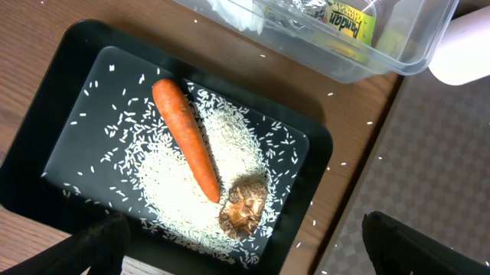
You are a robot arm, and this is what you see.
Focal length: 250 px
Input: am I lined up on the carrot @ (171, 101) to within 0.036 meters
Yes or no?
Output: no
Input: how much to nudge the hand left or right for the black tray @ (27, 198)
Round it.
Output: left 21 centimeters
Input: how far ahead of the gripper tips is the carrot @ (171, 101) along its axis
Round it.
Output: 16 centimeters
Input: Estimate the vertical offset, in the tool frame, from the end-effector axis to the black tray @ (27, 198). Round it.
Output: down 9 centimeters
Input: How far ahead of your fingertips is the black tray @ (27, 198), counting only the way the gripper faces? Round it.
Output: 12 centimeters
